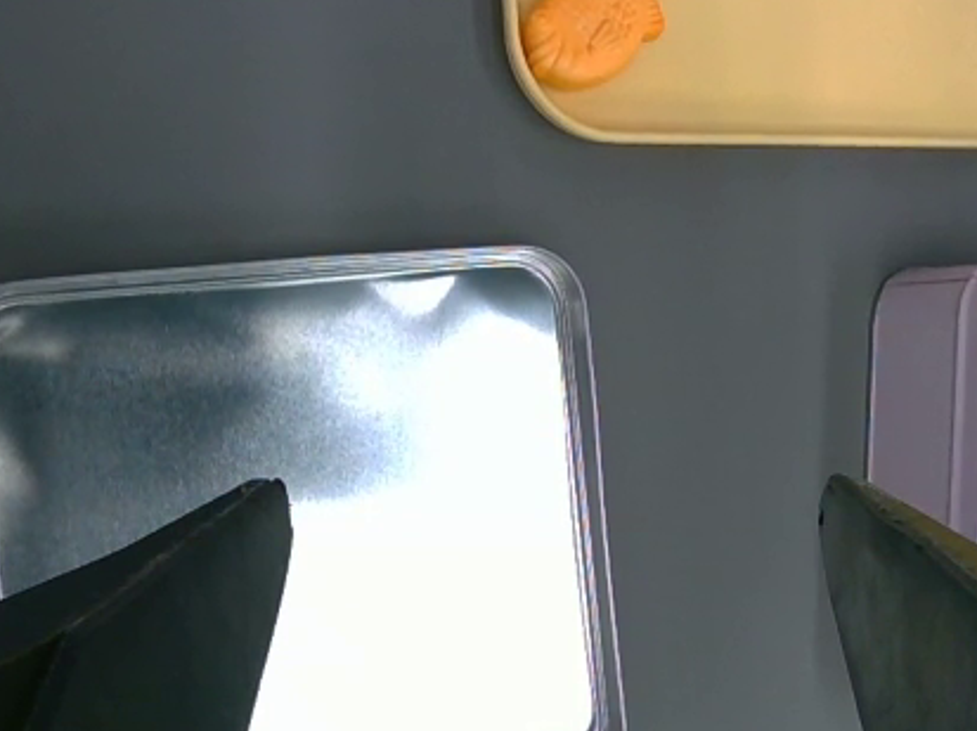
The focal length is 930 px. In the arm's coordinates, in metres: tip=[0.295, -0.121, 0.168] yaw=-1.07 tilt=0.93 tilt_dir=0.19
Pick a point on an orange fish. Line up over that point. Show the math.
Orange fish: at (594, 13)
Spot straight below the gripper: (378, 444)
Error right in the image ≈ 0.063 m
Error up in the image ≈ 0.134 m
Image right, in the arm's axes = (cos(yaw), sin(yaw)) = (cos(-1.07), sin(-1.07)) = (0.480, -0.877)
Image up, in the arm's axes = (-sin(yaw), cos(yaw)) = (0.877, 0.480)
Move = error right × image right + error up × image up = 0.063 × (0.480, -0.877) + 0.134 × (0.877, 0.480) = (0.148, 0.009) m
Goal = tip + move = (0.295, -0.121) + (0.148, 0.009) = (0.443, -0.112) m
Distance to move = √(0.148² + 0.009²) = 0.148 m
Already lined up (within 0.02 m)? 0.148 ≥ 0.02, so no
